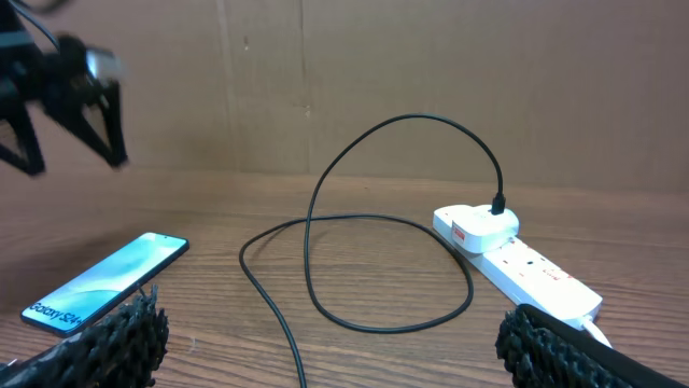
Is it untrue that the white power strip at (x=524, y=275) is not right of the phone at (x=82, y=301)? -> yes
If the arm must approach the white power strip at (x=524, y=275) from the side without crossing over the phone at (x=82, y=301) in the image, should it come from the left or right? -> right
